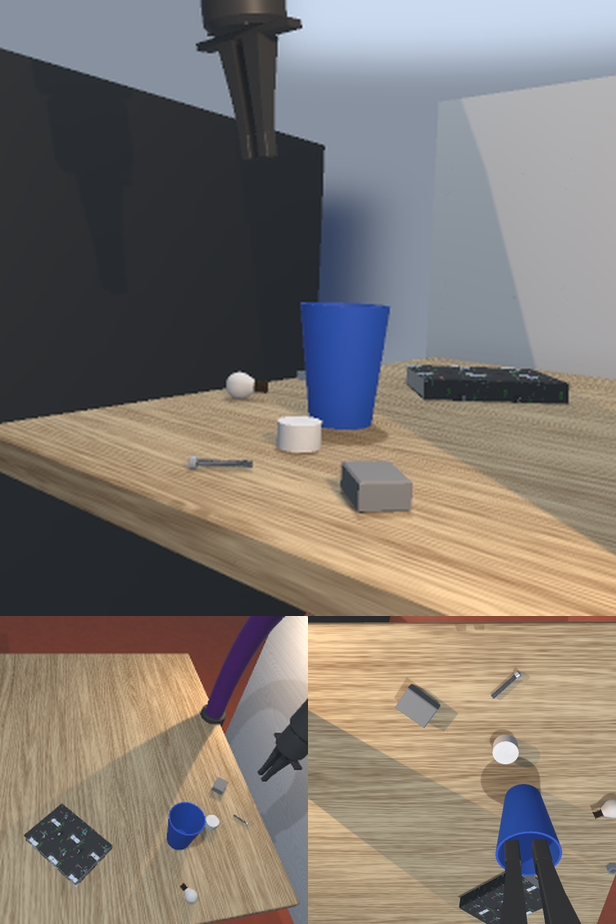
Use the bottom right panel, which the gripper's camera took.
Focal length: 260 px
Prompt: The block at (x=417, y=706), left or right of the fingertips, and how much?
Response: left: 11.8 cm

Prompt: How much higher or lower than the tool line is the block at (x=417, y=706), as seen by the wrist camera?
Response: up: 5.6 cm

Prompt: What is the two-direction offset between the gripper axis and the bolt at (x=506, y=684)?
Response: left: 0.7 cm, up: 8.2 cm

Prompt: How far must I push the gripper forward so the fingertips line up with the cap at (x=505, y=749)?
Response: approx. 21.0 cm

